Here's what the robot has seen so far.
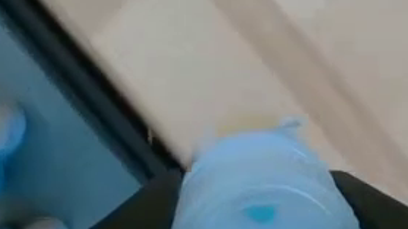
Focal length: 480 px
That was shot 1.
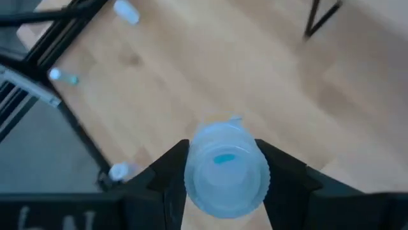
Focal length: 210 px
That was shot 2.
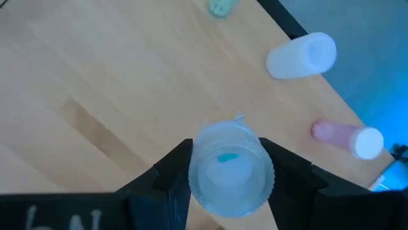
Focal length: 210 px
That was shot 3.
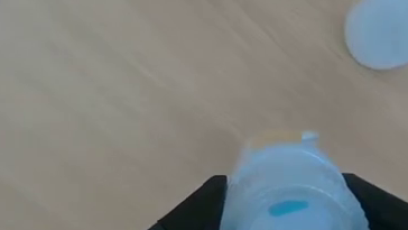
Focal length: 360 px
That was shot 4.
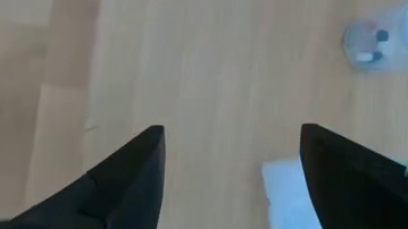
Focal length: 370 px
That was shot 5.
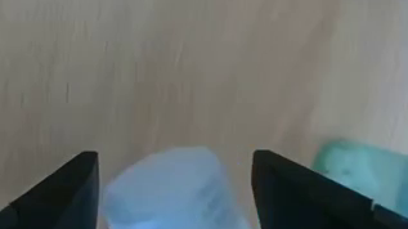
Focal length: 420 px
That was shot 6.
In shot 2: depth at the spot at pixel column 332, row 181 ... 6.5 cm
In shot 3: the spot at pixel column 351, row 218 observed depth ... 4.5 cm
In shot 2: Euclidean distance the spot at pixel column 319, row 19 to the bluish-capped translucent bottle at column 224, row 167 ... 45.4 cm
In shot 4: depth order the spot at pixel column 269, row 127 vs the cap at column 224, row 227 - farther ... the spot at pixel column 269, row 127
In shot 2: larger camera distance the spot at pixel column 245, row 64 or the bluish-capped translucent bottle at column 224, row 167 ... the spot at pixel column 245, row 64
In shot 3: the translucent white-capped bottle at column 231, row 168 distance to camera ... 7.9 cm
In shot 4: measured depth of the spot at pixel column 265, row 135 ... 15.5 cm
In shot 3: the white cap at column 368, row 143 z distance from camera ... 17.2 cm
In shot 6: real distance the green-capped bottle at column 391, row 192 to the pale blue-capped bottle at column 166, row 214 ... 6.6 cm
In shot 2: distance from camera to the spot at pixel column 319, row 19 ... 41.2 cm
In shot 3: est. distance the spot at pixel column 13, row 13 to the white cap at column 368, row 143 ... 32.9 cm
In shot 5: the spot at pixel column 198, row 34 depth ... 18.9 cm
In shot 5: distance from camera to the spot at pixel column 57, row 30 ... 30.6 cm
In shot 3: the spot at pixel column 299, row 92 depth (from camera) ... 22.4 cm
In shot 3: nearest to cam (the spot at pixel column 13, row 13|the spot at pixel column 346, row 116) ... the spot at pixel column 13, row 13
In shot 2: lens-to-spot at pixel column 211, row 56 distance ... 46.6 cm
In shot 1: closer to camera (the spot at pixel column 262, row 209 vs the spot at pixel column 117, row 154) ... the spot at pixel column 262, row 209
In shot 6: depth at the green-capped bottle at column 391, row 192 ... 13.2 cm
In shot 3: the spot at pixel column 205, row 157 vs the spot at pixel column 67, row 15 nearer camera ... the spot at pixel column 205, row 157
